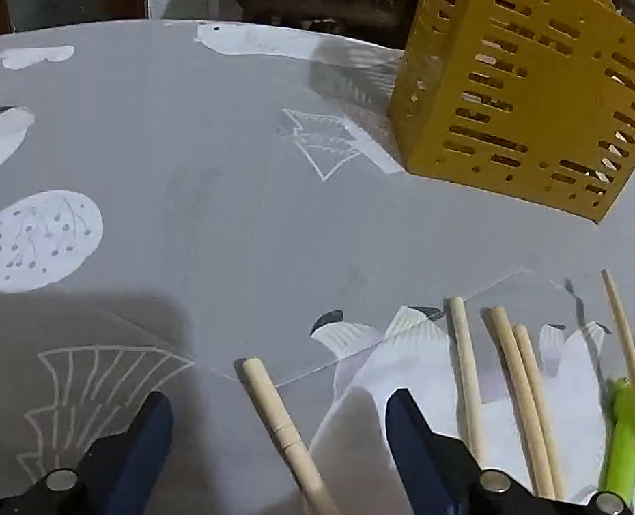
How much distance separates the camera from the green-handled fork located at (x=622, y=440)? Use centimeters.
about 12.7 cm

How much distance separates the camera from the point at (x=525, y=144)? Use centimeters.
about 20.6 cm

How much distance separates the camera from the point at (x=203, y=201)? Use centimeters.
about 17.6 cm

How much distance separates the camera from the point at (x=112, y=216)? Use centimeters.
about 16.2 cm

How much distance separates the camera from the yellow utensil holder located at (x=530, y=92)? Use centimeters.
about 18.3 cm

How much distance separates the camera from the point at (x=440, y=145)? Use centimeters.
about 21.1 cm

